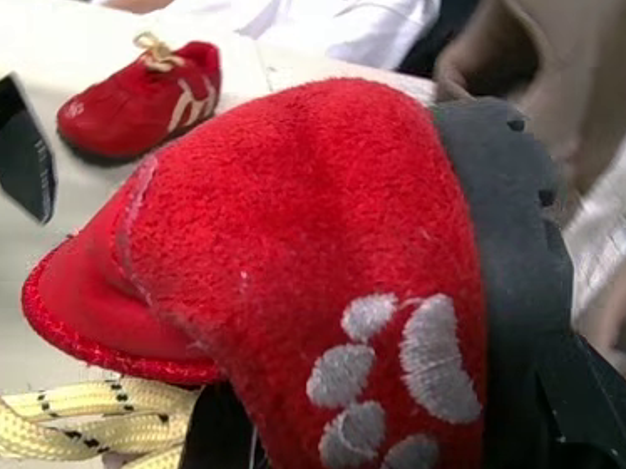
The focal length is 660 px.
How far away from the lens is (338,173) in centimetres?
6.6

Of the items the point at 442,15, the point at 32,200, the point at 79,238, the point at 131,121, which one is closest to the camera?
the point at 79,238

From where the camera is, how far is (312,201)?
0.063 metres

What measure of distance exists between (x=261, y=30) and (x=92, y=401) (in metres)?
0.864

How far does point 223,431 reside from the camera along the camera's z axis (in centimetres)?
6.6

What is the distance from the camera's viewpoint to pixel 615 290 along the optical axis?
18.8cm

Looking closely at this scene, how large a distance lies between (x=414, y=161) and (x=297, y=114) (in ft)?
0.047

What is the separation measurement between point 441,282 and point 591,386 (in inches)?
0.89

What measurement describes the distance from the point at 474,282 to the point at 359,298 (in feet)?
0.036

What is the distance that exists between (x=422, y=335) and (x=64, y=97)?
50.7 cm

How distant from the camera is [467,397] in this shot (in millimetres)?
59

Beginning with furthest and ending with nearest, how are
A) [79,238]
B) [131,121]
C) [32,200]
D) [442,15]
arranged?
[442,15] → [131,121] → [32,200] → [79,238]

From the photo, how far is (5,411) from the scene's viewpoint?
0.284 ft

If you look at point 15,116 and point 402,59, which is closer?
point 15,116

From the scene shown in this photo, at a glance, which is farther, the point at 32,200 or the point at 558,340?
the point at 32,200

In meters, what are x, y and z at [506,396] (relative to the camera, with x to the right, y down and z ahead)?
(0.020, 0.017, 0.066)

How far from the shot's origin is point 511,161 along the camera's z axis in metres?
0.073

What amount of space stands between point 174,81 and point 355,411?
458 mm

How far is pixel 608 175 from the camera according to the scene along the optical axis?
250 mm

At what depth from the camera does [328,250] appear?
0.197 ft

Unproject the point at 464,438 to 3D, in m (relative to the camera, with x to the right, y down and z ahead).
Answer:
(0.014, 0.019, 0.060)

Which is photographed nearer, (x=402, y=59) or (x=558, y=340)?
(x=558, y=340)

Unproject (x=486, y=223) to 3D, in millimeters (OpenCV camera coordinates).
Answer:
(19, -1, 69)
